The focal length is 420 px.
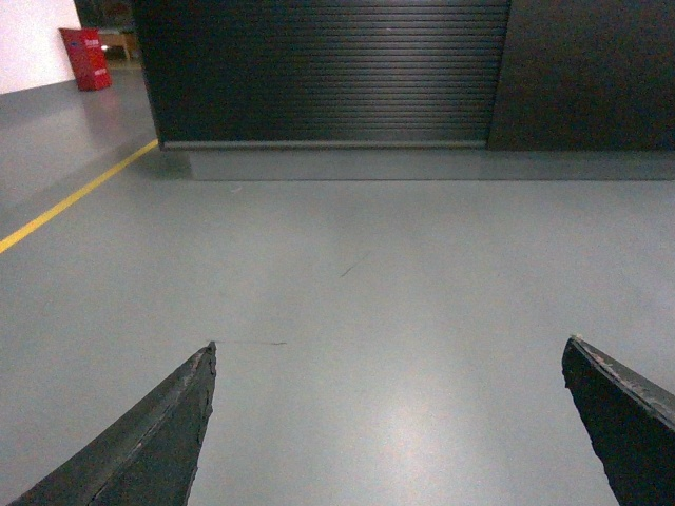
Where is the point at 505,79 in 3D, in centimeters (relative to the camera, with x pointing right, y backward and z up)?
(57.3, -150.9, 65.0)

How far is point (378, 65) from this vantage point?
150.0cm

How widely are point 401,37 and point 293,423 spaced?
1.30 meters

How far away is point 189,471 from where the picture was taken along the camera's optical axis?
0.09 metres

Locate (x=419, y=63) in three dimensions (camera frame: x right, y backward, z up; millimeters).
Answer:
(261, -1493, 698)

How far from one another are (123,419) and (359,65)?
5.258ft

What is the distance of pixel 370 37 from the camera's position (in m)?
1.46

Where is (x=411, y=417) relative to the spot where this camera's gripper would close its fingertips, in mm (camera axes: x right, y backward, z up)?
(114, -681, -268)

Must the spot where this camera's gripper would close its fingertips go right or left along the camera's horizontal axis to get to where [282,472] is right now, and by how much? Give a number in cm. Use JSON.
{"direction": "left", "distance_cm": 11.2}

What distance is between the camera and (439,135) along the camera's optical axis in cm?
161.4

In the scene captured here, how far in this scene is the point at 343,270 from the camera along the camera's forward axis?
1210 millimetres

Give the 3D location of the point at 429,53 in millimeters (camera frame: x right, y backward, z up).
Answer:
(295, -1475, 727)

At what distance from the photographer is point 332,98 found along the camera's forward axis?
155.7cm

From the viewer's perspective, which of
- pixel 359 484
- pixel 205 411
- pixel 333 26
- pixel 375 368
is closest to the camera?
pixel 205 411

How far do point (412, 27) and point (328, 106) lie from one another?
0.39m

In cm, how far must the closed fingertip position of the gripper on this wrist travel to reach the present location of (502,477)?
69.8

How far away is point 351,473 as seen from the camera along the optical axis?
0.69 metres

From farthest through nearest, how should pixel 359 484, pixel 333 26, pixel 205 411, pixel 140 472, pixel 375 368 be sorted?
pixel 333 26 > pixel 375 368 > pixel 359 484 > pixel 205 411 > pixel 140 472

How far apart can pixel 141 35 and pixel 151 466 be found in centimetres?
173.2

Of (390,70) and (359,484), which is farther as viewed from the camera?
(390,70)

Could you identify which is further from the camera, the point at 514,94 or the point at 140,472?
the point at 514,94

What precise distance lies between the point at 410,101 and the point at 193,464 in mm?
1620

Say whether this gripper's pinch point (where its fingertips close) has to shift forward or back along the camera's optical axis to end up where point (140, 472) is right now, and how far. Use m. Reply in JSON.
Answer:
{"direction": "back", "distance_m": 0.032}

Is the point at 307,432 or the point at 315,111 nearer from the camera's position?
the point at 307,432

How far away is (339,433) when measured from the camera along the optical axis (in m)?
0.75

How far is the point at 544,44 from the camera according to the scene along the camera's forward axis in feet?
4.75
